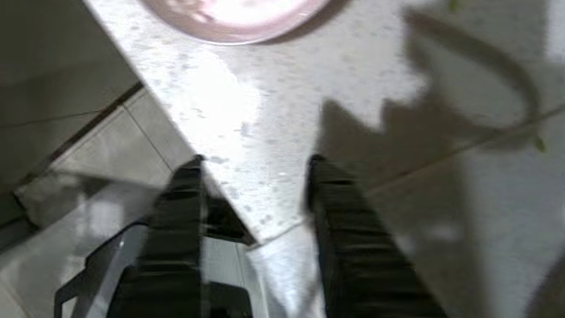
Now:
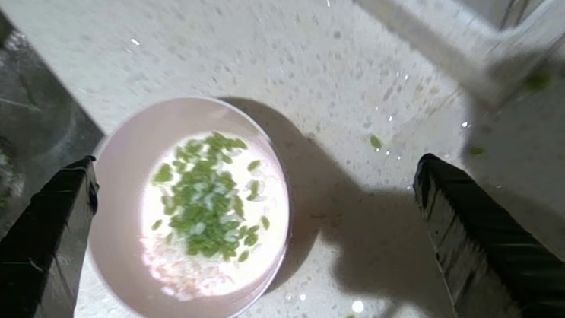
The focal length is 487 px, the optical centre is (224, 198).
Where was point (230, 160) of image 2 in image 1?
out of view
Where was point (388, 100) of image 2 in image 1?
out of view
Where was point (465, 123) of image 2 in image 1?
out of view
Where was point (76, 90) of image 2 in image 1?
out of view
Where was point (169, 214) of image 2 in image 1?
out of view
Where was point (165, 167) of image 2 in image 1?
out of view
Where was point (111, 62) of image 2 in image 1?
out of view
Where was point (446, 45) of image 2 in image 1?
out of view
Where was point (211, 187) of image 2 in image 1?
out of view
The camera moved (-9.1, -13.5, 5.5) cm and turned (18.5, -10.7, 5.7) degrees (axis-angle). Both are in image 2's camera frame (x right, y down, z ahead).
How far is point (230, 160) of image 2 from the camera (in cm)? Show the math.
Same point in image 1: out of view, so can't triangulate
Estimated depth ≈ 29.1 cm
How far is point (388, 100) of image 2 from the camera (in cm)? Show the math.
Same point in image 1: out of view, so can't triangulate
Estimated depth ≈ 25.8 cm
